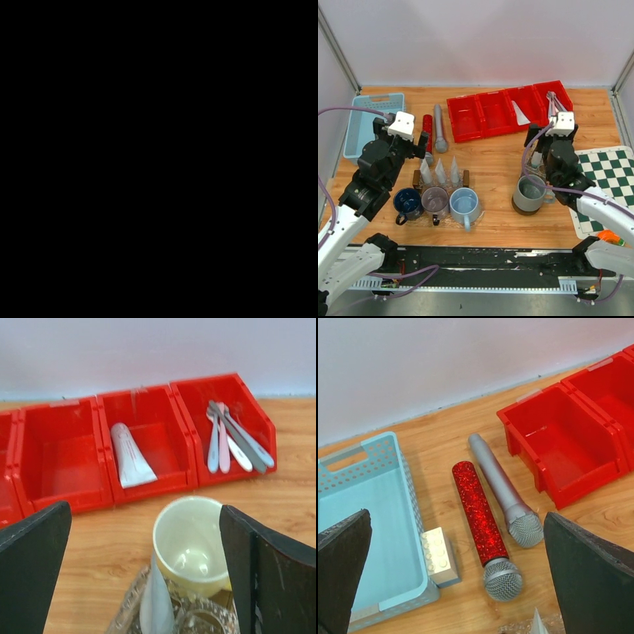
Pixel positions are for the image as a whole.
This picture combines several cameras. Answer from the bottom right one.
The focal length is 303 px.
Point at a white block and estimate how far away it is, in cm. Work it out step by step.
Location: (440, 555)
Endpoints: (431, 529), (446, 586)
Size in pixels = √((446 − 431)² + (586 − 529)²) = 59 px
True size ≈ 8.2 cm
Distance = focal length × true size / size in pixels = 303 × 8.2 / 59 = 42.1 cm
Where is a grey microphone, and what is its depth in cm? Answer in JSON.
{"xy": [500, 491], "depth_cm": 46.1}
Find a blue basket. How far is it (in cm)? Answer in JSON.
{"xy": [389, 521], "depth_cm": 51.9}
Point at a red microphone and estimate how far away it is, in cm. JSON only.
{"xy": [480, 518], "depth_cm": 43.9}
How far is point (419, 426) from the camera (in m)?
0.642
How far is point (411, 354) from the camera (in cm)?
57.0
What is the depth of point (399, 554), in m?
0.480
